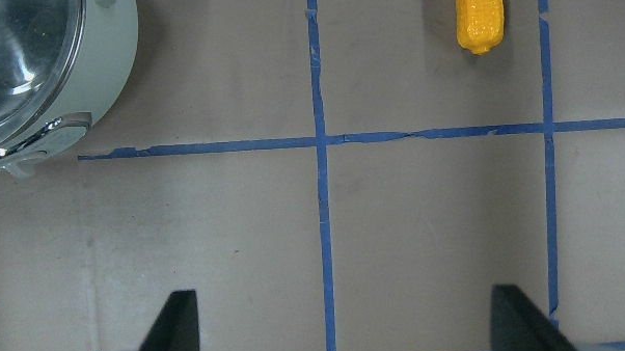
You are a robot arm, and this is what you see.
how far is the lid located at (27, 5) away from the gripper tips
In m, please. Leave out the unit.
0.373
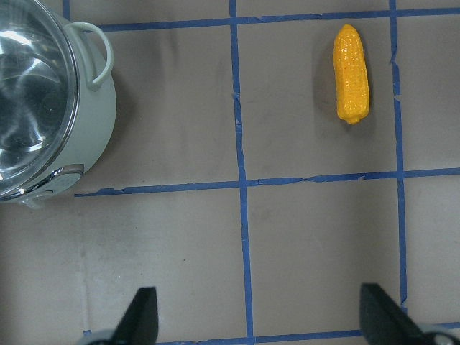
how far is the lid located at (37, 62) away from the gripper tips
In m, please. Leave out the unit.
0.383
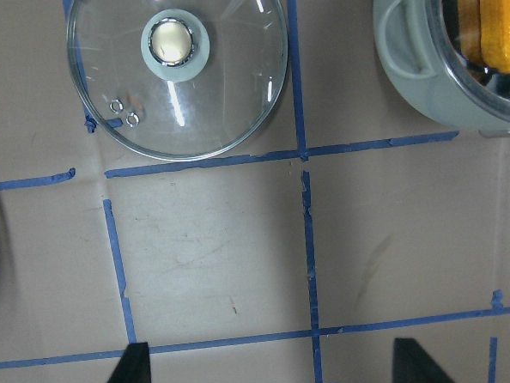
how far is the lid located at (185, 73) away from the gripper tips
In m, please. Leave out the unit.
0.318
